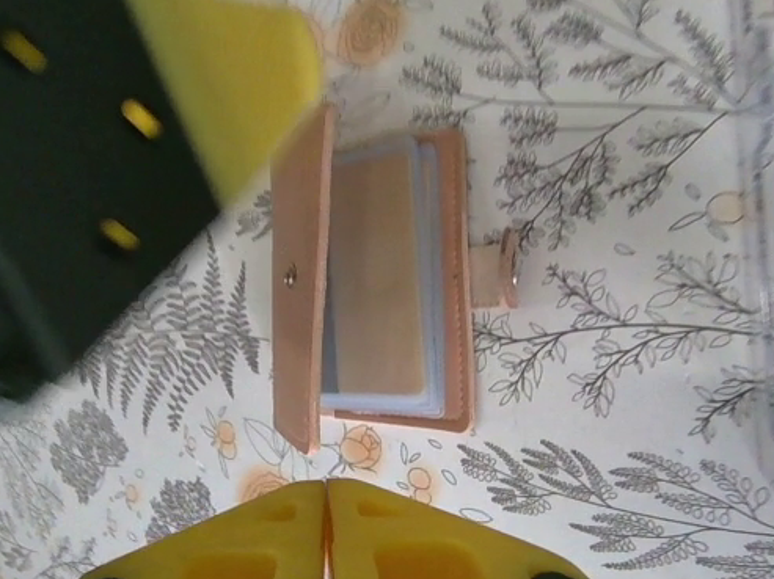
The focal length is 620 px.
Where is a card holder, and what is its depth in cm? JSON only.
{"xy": [379, 275], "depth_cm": 22.7}
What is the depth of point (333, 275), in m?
0.238
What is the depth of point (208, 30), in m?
0.088
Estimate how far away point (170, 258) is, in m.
0.091
